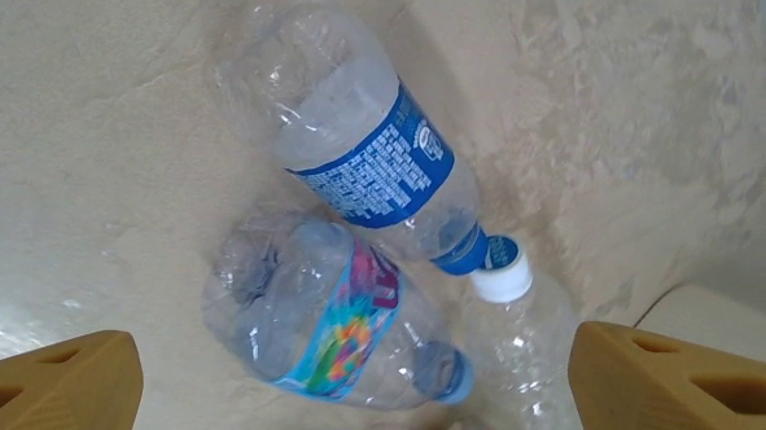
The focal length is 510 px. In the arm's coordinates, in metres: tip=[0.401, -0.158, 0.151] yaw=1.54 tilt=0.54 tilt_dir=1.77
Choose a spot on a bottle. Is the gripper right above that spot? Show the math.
Bottle: at (318, 314)
Going straight down, the gripper lands at: (184, 155)
Error right in the picture ≈ 0.034 m
Error up in the picture ≈ -0.055 m
Picture right, in the arm's axes = (cos(yaw), sin(yaw)) = (cos(1.54), sin(1.54)) = (0.031, 1.000)
Picture up, in the arm's axes = (-sin(yaw), cos(yaw)) = (-1.000, 0.031)
Move = error right × picture right + error up × picture up = 0.034 × (0.031, 1.000) + (-0.055) × (-1.000, 0.031) = (0.056, 0.032) m
Goal = tip + move = (0.401, -0.158) + (0.056, 0.032) = (0.457, -0.126) m
Distance to move = √(0.056² + 0.032²) = 0.064 m
Lined up (within 0.02 m)? 0.064 ≥ 0.02, so no
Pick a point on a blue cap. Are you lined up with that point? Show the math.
Blue cap: at (468, 255)
Going straight down, the gripper lands at: (184, 155)
Error right in the picture ≈ 0.116 m
Error up in the picture ≈ -0.055 m
Picture right, in the arm's axes = (cos(yaw), sin(yaw)) = (cos(1.54), sin(1.54)) = (0.031, 1.000)
Picture up, in the arm's axes = (-sin(yaw), cos(yaw)) = (-1.000, 0.031)
Move = error right × picture right + error up × picture up = 0.116 × (0.031, 1.000) + (-0.055) × (-1.000, 0.031) = (0.059, 0.114) m
Goal = tip + move = (0.401, -0.158) + (0.059, 0.114) = (0.460, -0.044) m
Distance to move = √(0.059² + 0.114²) = 0.128 m
Lined up (within 0.02 m)? 0.128 ≥ 0.02, so no
